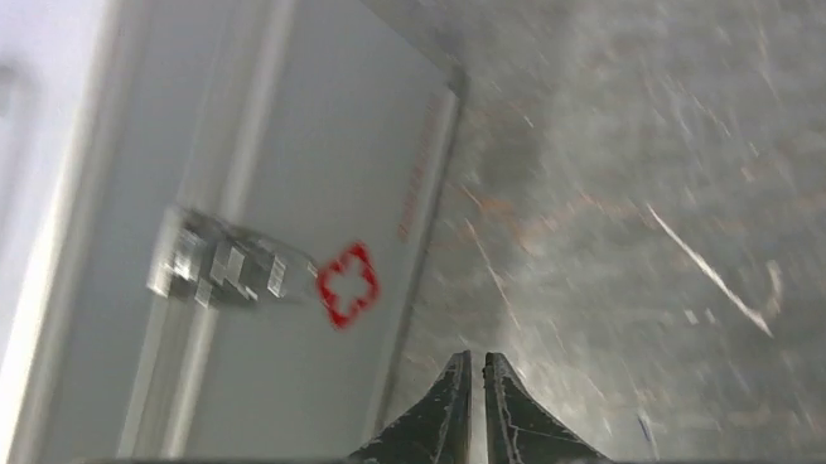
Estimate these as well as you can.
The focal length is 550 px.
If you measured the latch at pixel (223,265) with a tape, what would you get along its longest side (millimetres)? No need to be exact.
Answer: 61mm
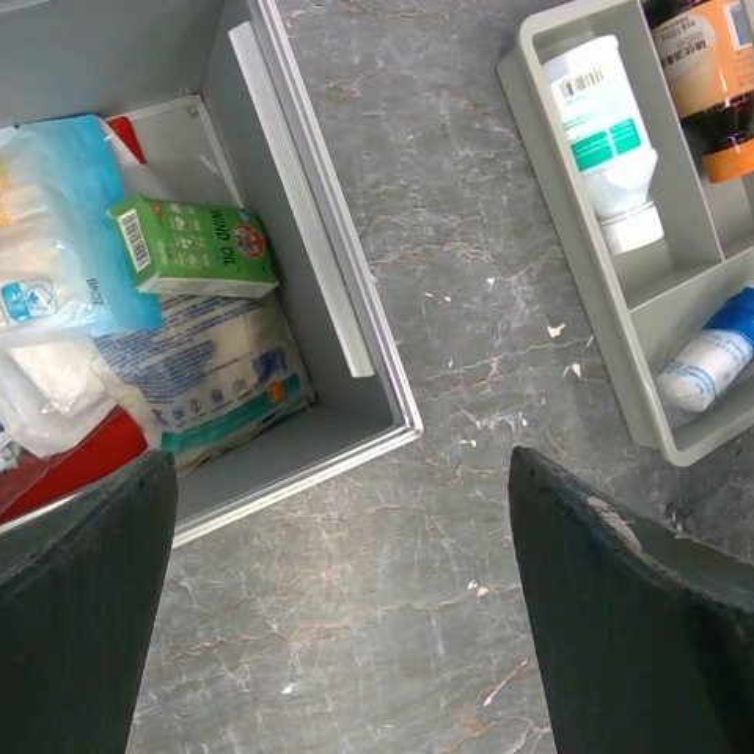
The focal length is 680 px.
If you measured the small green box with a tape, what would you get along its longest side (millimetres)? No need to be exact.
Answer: 57mm
